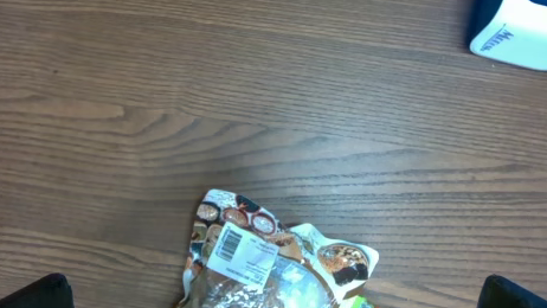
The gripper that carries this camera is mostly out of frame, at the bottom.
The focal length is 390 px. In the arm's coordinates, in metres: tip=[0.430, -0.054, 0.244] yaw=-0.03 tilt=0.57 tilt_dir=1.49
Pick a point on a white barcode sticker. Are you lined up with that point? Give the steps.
White barcode sticker: pixel (242, 258)
Where the gripper would land: (260, 232)
Offset right in the image: about -0.014 m
Offset up in the image: about -0.020 m
Image right, in the arm's axes = (cos(yaw), sin(yaw)) = (cos(-0.03), sin(-0.03)) = (1.000, -0.030)
Image up, in the arm's axes = (-sin(yaw), cos(yaw)) = (0.030, 1.000)
Move = offset right * image right + offset up * image up = -0.014 * (1.000, -0.030) + (-0.020) * (0.030, 1.000) = (-0.015, -0.020) m
New position = tip + move = (0.430, -0.054) + (-0.015, -0.020) = (0.415, -0.074) m
Length of the move = sqrt((-0.015)^2 + (-0.020)^2) = 0.025 m
Lined up (within 0.02 m)? 0.025 >= 0.02, so no
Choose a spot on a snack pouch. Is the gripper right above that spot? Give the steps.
Snack pouch: pixel (276, 277)
Where the gripper would land: (260, 232)
Offset right in the image: about 0.013 m
Offset up in the image: about -0.035 m
Image right, in the arm's axes = (cos(yaw), sin(yaw)) = (cos(-0.03), sin(-0.03)) = (1.000, -0.030)
Image up, in the arm's axes = (-sin(yaw), cos(yaw)) = (0.030, 1.000)
Move = offset right * image right + offset up * image up = 0.013 * (1.000, -0.030) + (-0.035) * (0.030, 1.000) = (0.012, -0.035) m
New position = tip + move = (0.430, -0.054) + (0.012, -0.035) = (0.442, -0.089) m
Length of the move = sqrt(0.012^2 + (-0.035)^2) = 0.037 m
Lined up (within 0.02 m)? 0.037 >= 0.02, so no
